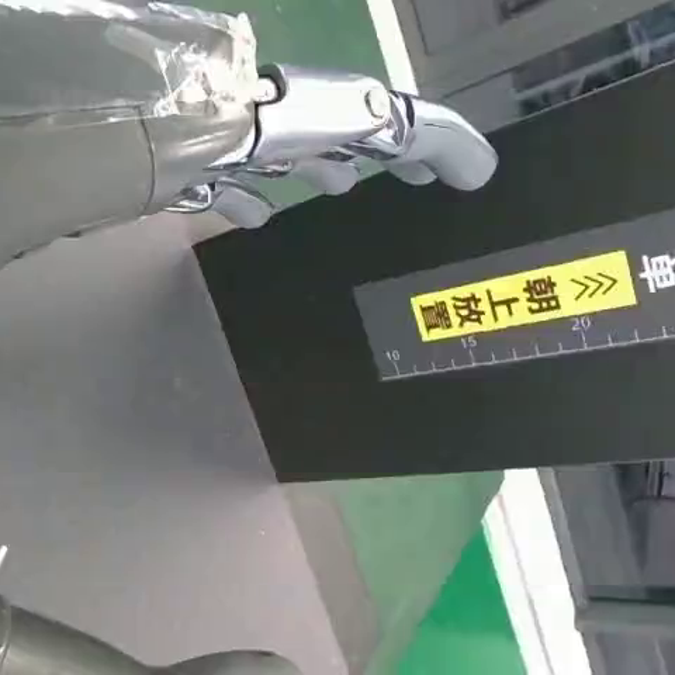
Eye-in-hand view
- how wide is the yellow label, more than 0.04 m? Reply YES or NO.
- NO
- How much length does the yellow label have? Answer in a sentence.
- I'd guess 0.092 m.
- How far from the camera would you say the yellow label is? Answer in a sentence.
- It's roughly 0.240 m from the lens.
